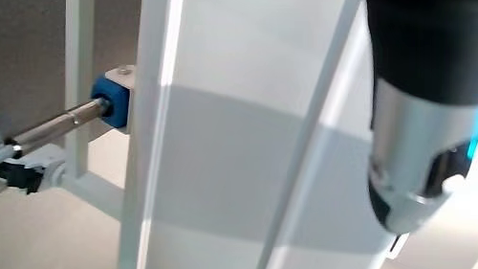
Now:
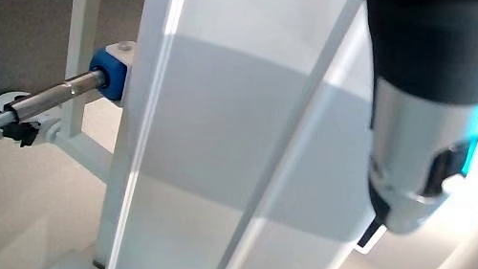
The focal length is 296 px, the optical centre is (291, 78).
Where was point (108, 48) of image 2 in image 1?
[107, 74]
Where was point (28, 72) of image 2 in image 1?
[26, 117]
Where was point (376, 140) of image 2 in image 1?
on the gripper
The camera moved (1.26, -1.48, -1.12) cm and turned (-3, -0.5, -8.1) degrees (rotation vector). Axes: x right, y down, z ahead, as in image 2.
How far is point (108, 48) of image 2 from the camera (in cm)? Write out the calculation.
In image 1: (107, 74)
Lens distortion: small
Corrected for the turn = (107, 74) rotated by (3, 0.5, 8.1) degrees = (113, 33)
Parallax in y = 33 - 48 = -15 px
Pixels from centre = 33 - 78 = -45 px
Depth = (focal length * move down - pixels from centre * move ahead) / parallax = (296 * (-1.48) - (-45) * (-1.12)) / (-15) = (-438.08 - 50.4) / (-15) = -488.48 / (-15) = 32.6 cm
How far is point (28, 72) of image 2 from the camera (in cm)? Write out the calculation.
In image 1: (26, 117)
Lens distortion: small
Corrected for the turn = (26, 117) rotated by (3, 0.5, 8.1) degrees = (29, 64)
Parallax in y = 64 - 72 = -8 px, too small to triangulate
Depth by eye: about 55.3 cm
